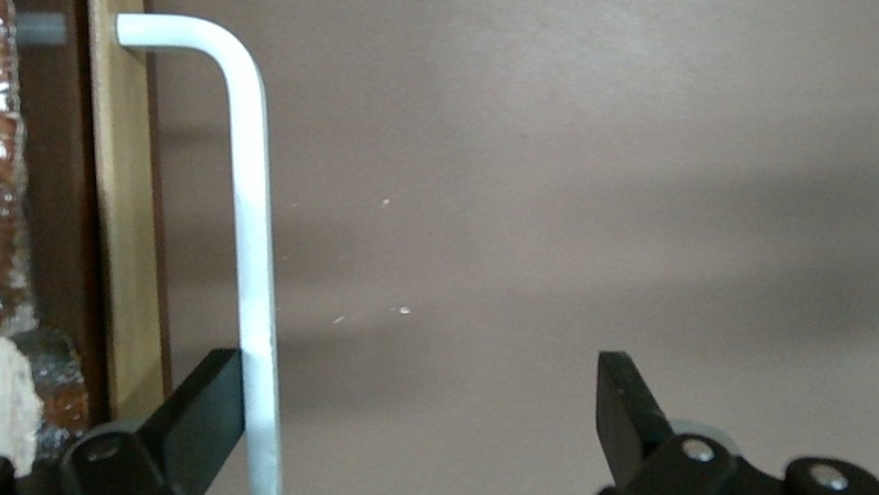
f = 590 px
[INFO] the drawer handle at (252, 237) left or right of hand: Left
